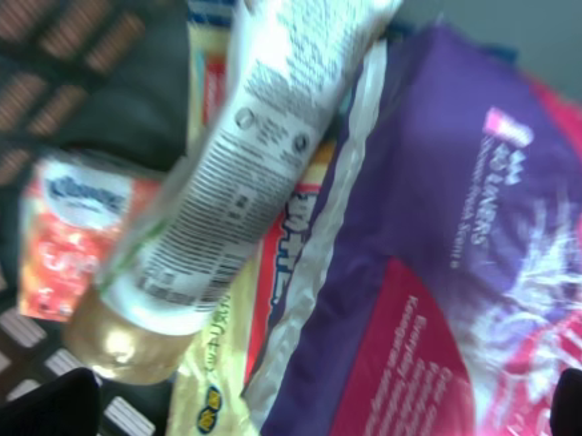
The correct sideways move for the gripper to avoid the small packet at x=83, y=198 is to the right.
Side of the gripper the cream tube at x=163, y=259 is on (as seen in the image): left
